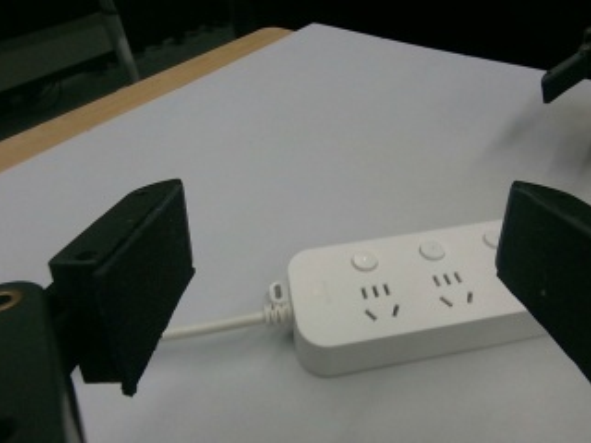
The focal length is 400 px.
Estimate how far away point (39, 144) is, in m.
0.43
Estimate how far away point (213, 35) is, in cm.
251.9
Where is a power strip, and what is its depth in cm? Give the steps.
Pixel: (401, 299)
Endpoints: (401, 237), (423, 357)
Span in the image = √((423 - 401)² + (357 - 237)²) = 122 px
True span ≈ 7.2 cm
Distance = focal length · true span / span in the image = 400 · 7.2 / 122 = 23.6 cm
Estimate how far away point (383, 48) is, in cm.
57.6
